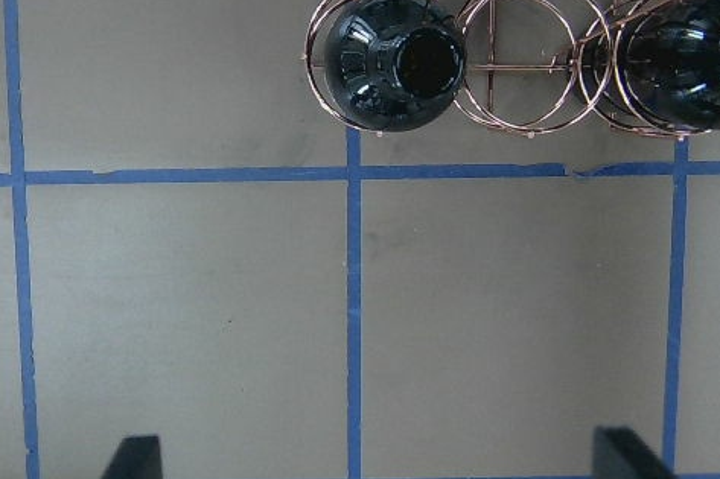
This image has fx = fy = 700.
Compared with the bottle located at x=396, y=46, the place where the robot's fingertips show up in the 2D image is lower.
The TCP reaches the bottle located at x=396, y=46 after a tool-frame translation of 1 inch right, 4 inches up and 4 inches forward.
